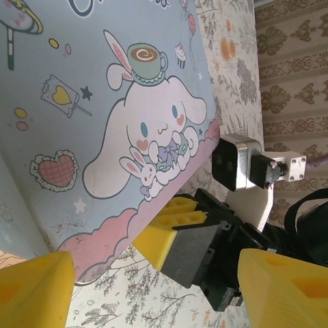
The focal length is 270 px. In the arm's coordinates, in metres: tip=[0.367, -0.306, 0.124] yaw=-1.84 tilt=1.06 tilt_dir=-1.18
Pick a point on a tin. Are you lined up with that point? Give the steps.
Tin: at (68, 137)
Spot straight below the gripper: (96, 251)
Offset right in the image ≈ -0.017 m
Offset up in the image ≈ 0.046 m
Image right, in the arm's axes = (cos(yaw), sin(yaw)) = (cos(-1.84), sin(-1.84)) = (-0.266, -0.964)
Image up, in the arm's axes = (-sin(yaw), cos(yaw)) = (0.964, -0.266)
Move = offset right * image right + offset up * image up = -0.017 * (-0.266, -0.964) + 0.046 * (0.964, -0.266) = (0.049, 0.004) m
Target = tip + move = (0.367, -0.306) + (0.049, 0.004) = (0.416, -0.302) m
Distance to move = sqrt(0.049^2 + 0.004^2) = 0.049 m
Lined up (within 0.02 m)? 0.049 >= 0.02, so no
